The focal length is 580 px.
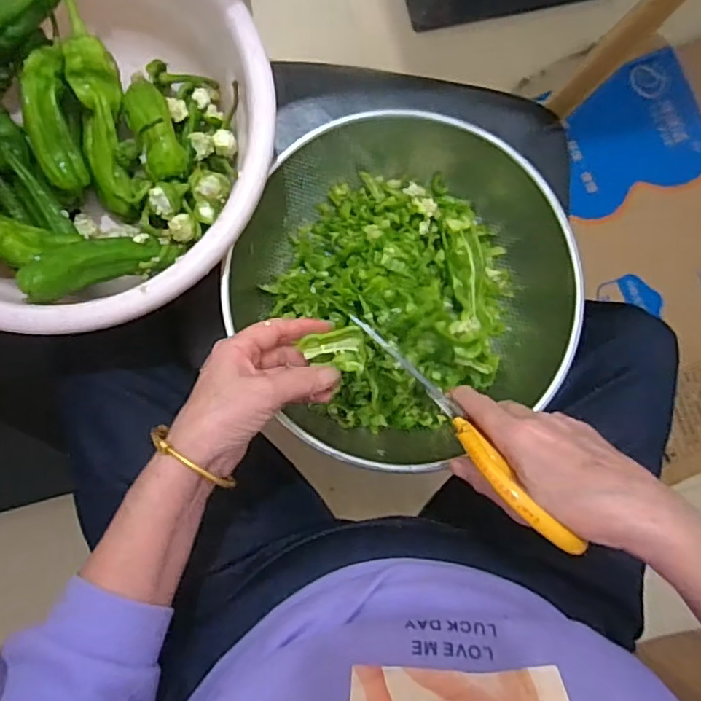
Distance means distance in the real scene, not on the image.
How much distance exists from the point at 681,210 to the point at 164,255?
96.6 cm

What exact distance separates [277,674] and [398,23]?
108.4cm

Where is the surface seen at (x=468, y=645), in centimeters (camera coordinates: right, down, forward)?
(6.6, 16.6, 33.2)

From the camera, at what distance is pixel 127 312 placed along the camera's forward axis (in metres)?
0.441

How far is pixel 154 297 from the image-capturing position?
1.470ft

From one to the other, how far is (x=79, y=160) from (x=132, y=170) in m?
0.047

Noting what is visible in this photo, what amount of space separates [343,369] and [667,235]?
35.82 inches

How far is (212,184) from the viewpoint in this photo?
0.521 metres

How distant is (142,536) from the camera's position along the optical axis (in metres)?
0.346

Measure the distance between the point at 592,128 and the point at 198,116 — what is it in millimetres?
785

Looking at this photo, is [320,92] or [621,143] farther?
[621,143]

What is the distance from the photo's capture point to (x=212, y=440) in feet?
1.178

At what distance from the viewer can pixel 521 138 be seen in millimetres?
614

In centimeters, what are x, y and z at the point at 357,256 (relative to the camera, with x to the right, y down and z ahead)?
(0.6, -9.0, 55.7)

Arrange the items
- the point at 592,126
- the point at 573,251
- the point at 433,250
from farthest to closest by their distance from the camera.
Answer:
the point at 592,126 > the point at 433,250 > the point at 573,251

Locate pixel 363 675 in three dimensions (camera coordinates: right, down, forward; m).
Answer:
(0.007, 0.174, 0.315)

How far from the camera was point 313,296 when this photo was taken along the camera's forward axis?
1.808ft

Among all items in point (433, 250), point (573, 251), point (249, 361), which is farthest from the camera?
point (433, 250)

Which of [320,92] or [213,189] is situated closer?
[213,189]

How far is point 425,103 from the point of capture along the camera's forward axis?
0.610 meters

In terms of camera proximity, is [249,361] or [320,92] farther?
[320,92]

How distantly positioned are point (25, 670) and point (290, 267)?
382mm

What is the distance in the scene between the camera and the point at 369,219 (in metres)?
0.567
